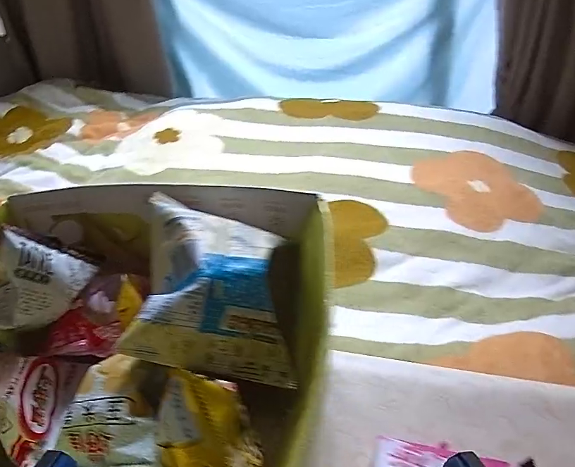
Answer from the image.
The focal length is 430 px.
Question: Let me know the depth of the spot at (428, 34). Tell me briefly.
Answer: The spot at (428, 34) appears at a camera distance of 1.24 meters.

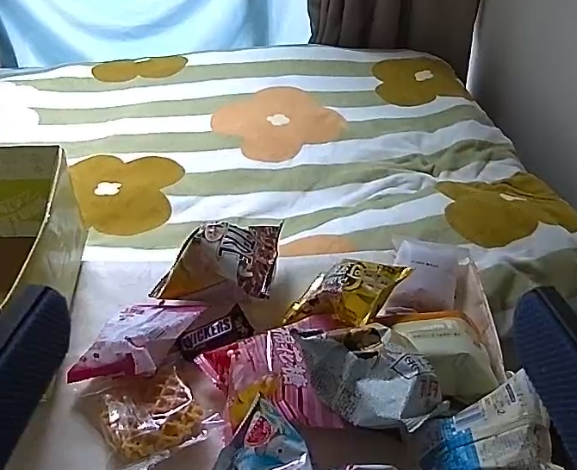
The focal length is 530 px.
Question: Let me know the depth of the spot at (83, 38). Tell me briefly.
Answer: The spot at (83, 38) appears at a camera distance of 1.55 meters.

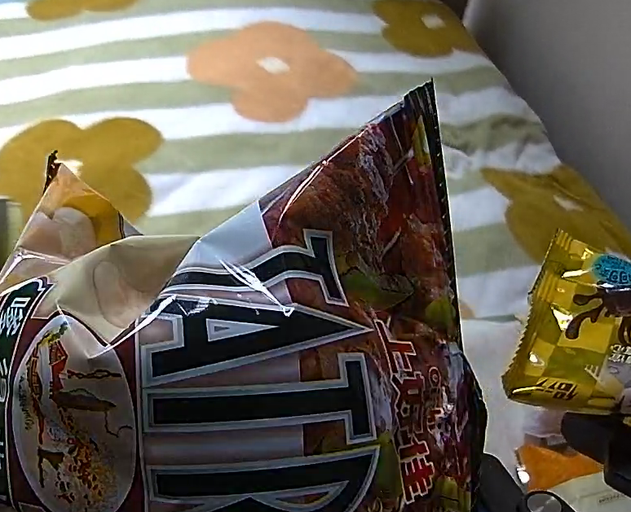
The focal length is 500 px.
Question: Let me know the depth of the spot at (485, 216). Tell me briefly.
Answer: The spot at (485, 216) appears at a camera distance of 0.70 meters.

